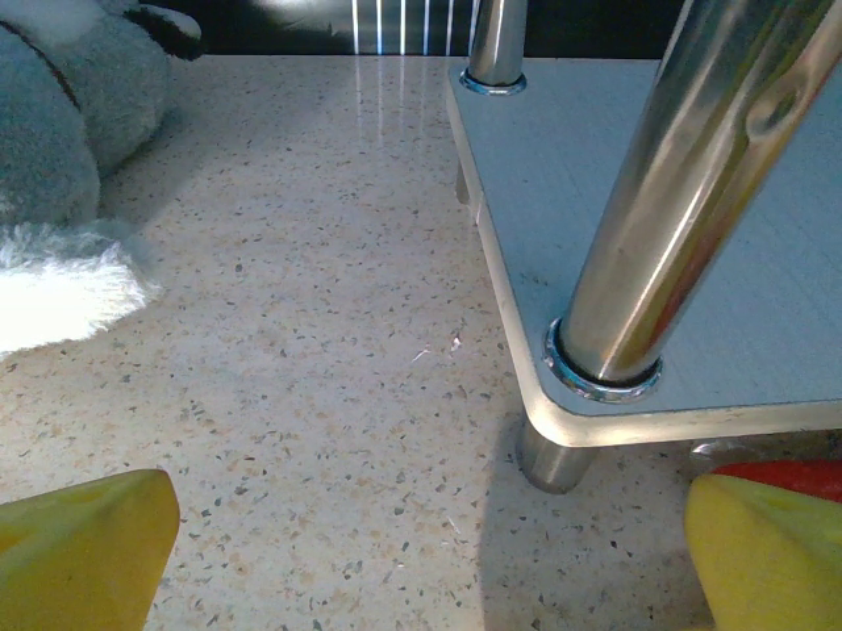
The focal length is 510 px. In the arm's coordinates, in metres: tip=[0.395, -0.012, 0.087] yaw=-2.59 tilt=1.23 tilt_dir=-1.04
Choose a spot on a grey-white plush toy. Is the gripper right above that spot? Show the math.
Grey-white plush toy: at (53, 171)
Where the gripper would land: (412, 612)
Offset right in the picture ≈ -0.137 m
Offset up in the picture ≈ 0.123 m
Picture right, in the arm's axes = (cos(yaw), sin(yaw)) = (cos(-2.59), sin(-2.59)) = (-0.852, -0.524)
Picture up, in the arm's axes = (-sin(yaw), cos(yaw)) = (0.524, -0.852)
Move = offset right * picture right + offset up * picture up = -0.137 * (-0.852, -0.524) + 0.123 * (0.524, -0.852) = (0.181, -0.033) m
New position = tip + move = (0.395, -0.012) + (0.181, -0.033) = (0.576, -0.045) m
Distance to move = sqrt(0.181^2 + (-0.033)^2) = 0.184 m
Lined up (within 0.02 m)? 0.184 >= 0.02, so no
